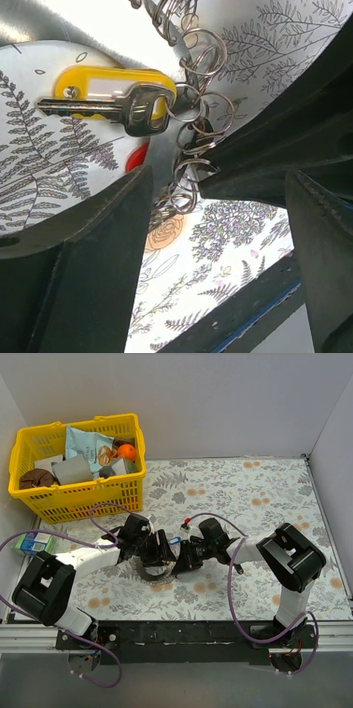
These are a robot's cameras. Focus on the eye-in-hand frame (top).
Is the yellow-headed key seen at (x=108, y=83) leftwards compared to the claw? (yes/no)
Yes.
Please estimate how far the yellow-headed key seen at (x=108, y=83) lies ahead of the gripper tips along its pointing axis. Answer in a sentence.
Measured along the approach axis, the fingertips are short of the yellow-headed key seen at (x=108, y=83) by 2.8 cm.
